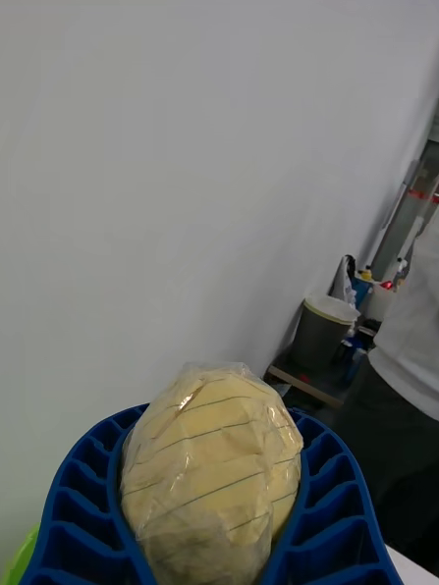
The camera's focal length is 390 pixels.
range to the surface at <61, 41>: 24.2 cm
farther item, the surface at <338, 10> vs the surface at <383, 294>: the surface at <383, 294>
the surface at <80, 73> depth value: 26.3 cm
